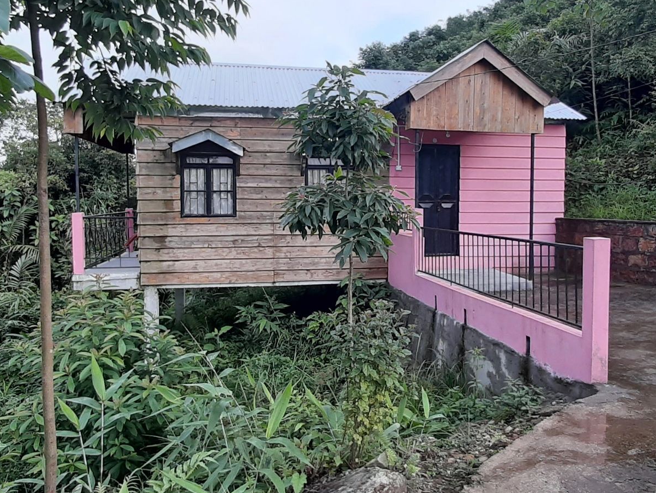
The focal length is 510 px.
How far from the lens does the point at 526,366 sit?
468cm

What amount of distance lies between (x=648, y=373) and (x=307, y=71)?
28.9 feet

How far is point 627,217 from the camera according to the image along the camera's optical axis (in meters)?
8.54

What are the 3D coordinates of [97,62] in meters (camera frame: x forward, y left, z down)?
(2.43, 1.07, -0.86)

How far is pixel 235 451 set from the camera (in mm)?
3259

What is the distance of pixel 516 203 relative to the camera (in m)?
9.15

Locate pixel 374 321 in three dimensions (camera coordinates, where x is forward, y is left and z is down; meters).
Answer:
(3.64, -0.33, 0.53)

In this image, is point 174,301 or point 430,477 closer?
point 430,477

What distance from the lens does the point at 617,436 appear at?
3263mm

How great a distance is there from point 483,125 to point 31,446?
255 inches

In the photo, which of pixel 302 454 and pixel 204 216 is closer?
pixel 302 454

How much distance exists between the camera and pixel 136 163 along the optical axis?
769 cm

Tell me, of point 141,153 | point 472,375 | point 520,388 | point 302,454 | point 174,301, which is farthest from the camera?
point 174,301

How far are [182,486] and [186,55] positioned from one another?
7.17 feet

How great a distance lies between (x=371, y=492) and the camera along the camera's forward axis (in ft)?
8.98

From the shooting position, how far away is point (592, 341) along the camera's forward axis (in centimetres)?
388

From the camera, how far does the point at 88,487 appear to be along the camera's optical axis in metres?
2.97

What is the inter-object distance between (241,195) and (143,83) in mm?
5376

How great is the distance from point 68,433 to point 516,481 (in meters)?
2.80

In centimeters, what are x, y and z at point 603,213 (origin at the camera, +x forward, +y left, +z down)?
(918, -515, -62)

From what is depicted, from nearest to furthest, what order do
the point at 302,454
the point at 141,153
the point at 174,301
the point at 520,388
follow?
the point at 302,454, the point at 520,388, the point at 141,153, the point at 174,301

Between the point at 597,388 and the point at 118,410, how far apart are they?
12.0ft

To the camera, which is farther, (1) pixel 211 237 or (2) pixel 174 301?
(2) pixel 174 301
